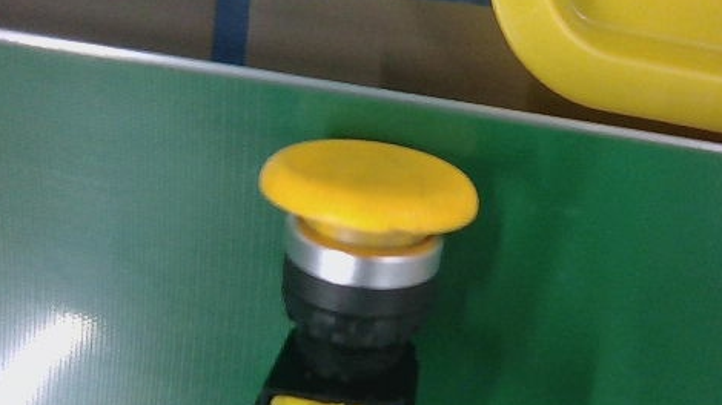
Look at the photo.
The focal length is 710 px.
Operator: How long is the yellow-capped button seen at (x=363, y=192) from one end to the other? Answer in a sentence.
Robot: The longest side of the yellow-capped button seen at (x=363, y=192) is approximately 4.0 cm.
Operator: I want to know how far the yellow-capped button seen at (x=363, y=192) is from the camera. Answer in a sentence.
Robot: The camera is separated from the yellow-capped button seen at (x=363, y=192) by 12.7 cm.
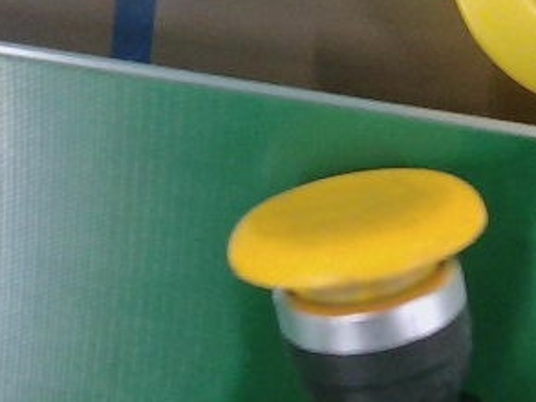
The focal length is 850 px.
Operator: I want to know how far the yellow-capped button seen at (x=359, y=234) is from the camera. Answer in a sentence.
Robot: The camera is separated from the yellow-capped button seen at (x=359, y=234) by 13.0 cm.
